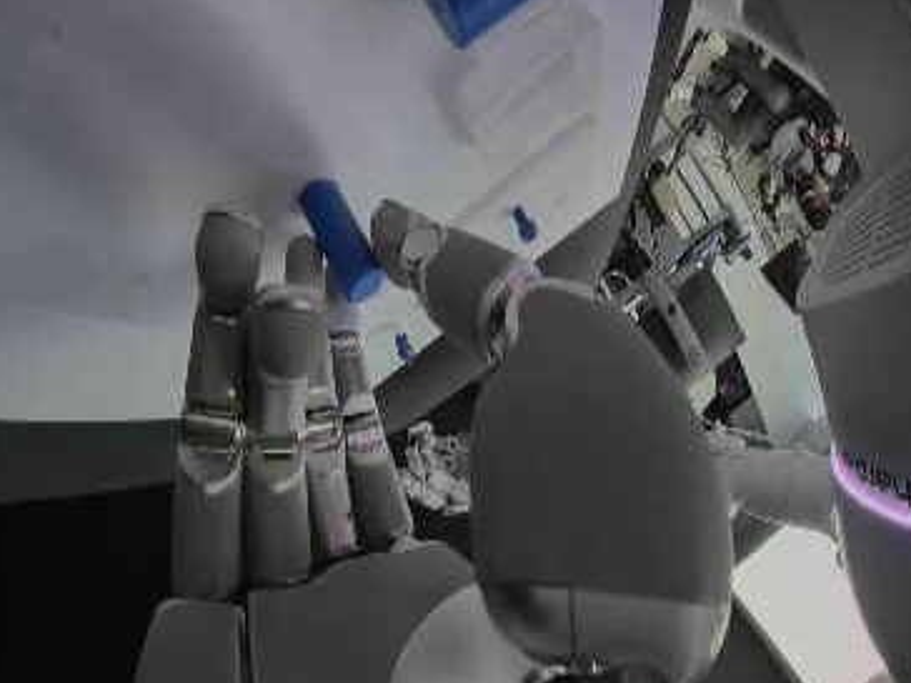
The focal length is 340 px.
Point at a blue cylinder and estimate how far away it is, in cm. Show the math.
Location: (351, 258)
Opposite edges: (314, 181), (368, 296)
Size in the image = √((368 - 314)² + (296 - 181)²) = 127 px
Physical size ≈ 4.2 cm
Depth = focal length · physical size / size in the image = 340 · 4.2 / 127 = 11.2 cm
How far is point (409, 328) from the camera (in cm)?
31.1
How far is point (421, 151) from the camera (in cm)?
14.4
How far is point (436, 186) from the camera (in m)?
0.169
